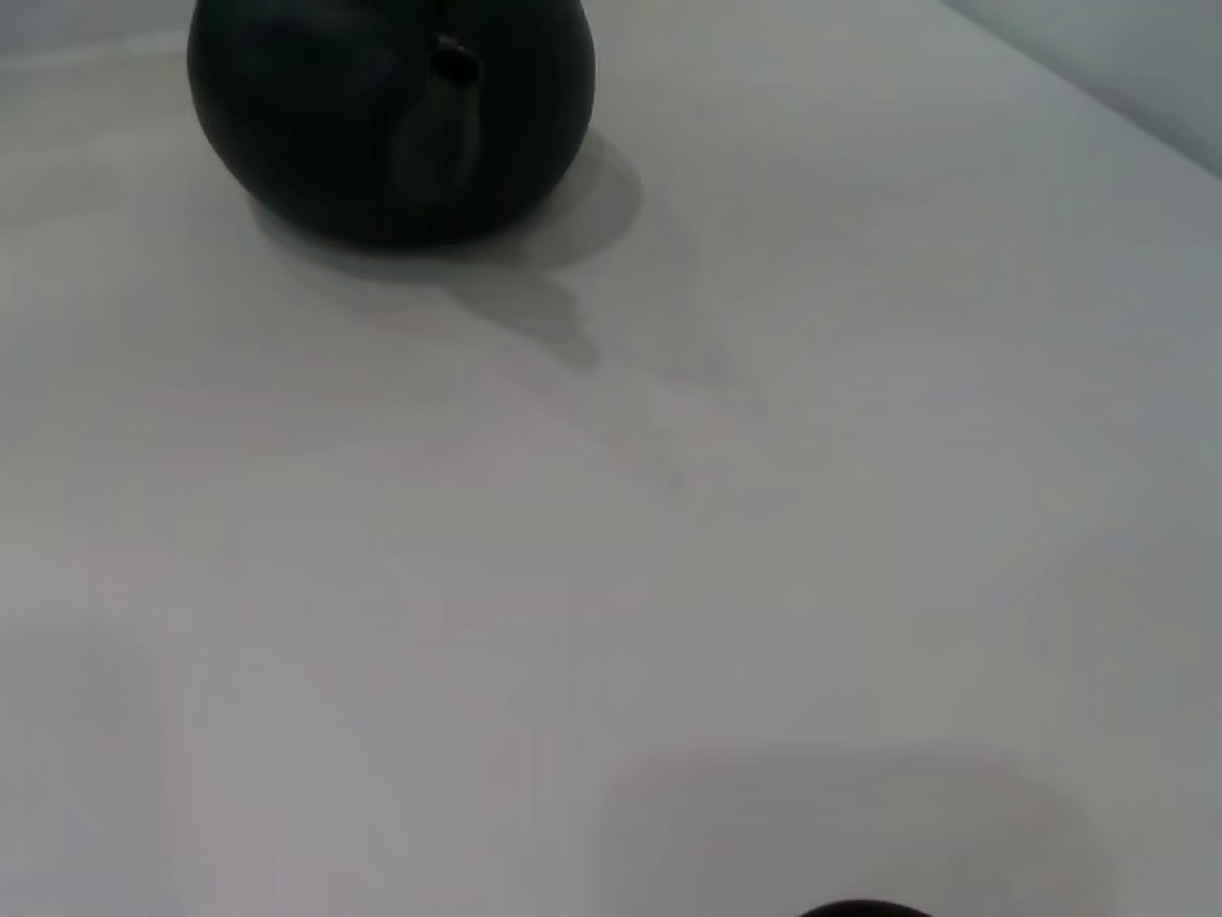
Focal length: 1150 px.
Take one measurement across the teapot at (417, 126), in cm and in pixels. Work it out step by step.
True size ≈ 12.2 cm
Endpoints: (203, 126), (587, 126)
Apparent size = 587 − 203 = 384 px
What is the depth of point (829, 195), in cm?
43.5
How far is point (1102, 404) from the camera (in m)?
0.35
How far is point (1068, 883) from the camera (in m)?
0.23
